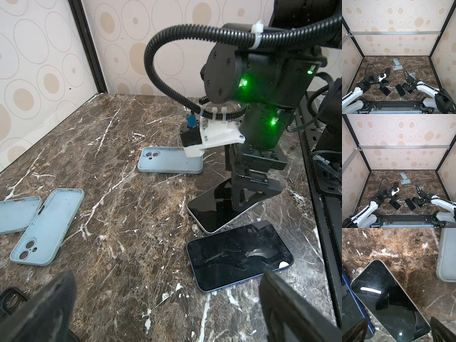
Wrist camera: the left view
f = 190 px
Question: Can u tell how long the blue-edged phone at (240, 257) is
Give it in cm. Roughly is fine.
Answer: Roughly 15 cm.

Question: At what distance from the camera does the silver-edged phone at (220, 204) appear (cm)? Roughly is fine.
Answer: Roughly 35 cm.

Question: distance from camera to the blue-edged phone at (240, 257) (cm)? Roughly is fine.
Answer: Roughly 28 cm.

